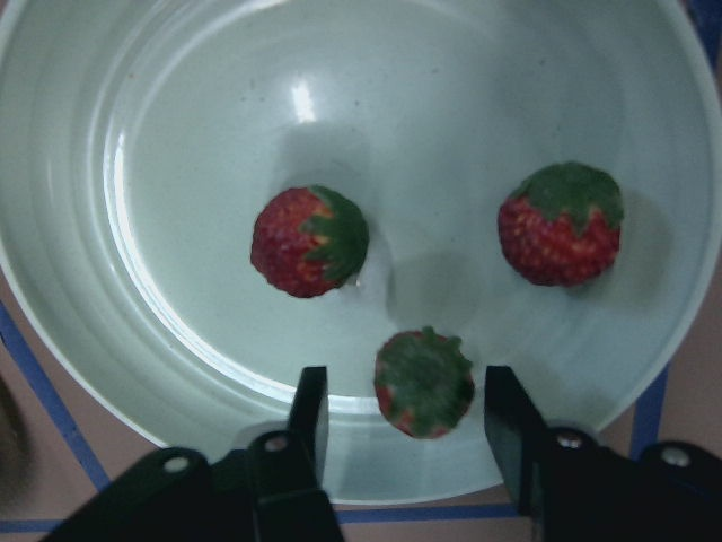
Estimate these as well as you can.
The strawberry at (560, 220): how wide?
3.0cm
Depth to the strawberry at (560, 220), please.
12.9cm
